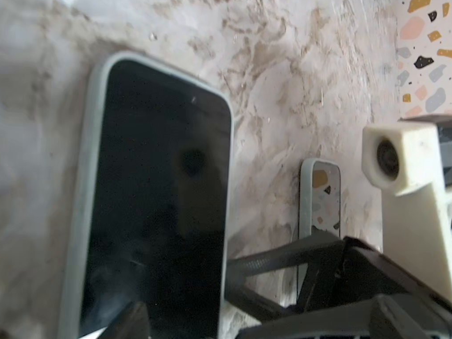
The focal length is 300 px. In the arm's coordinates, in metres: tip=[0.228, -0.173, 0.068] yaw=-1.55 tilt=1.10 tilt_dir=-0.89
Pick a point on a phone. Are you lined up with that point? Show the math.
Phone: at (146, 245)
Where the gripper would land if lowered vertically: (155, 285)
Error right in the image ≈ -0.005 m
Error up in the image ≈ 0.015 m
Image right, in the arm's axes = (cos(yaw), sin(yaw)) = (cos(-1.55), sin(-1.55)) = (0.021, -1.000)
Image up, in the arm's axes = (-sin(yaw), cos(yaw)) = (1.000, 0.021)
Move = error right × image right + error up × image up = -0.005 × (0.021, -1.000) + 0.015 × (1.000, 0.021) = (0.015, 0.005) m
New position = tip + move = (0.228, -0.173) + (0.015, 0.005) = (0.243, -0.168) m
Length of the move = √(0.015² + 0.005²) = 0.016 m
Lined up (within 0.02 m)? 0.016 < 0.02, so yes
